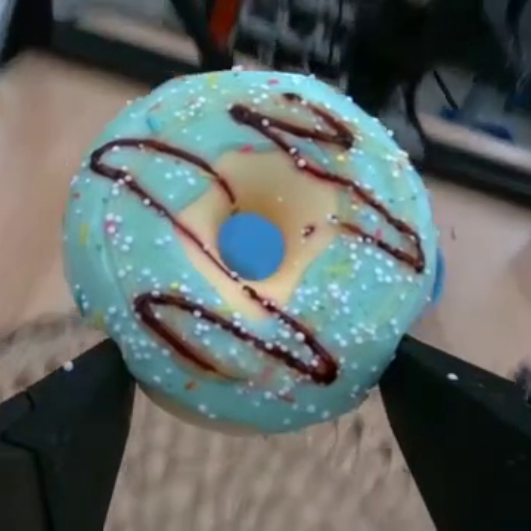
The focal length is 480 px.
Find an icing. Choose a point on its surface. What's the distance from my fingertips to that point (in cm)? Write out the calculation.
Where the fingertips would meet: at (258, 349), depth ~ 10.9 cm
Icing: at (266, 351), depth ~ 8.5 cm
Forward = object depth - fingertip depth = 8.5 - 10.9 = -2.4 cm
Right of the fingertips ~ -0.1 cm
Down from the fingertips ~ -0.4 cm
Total distance = sqrt(forward**2 + right**2 + down**2) = sqrt((-2.4)**2 + (-0.1)**2 + (-0.4)**2) = 2.4 cm
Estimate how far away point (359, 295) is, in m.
0.088
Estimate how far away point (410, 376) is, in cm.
9.0
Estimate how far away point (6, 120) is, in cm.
39.2
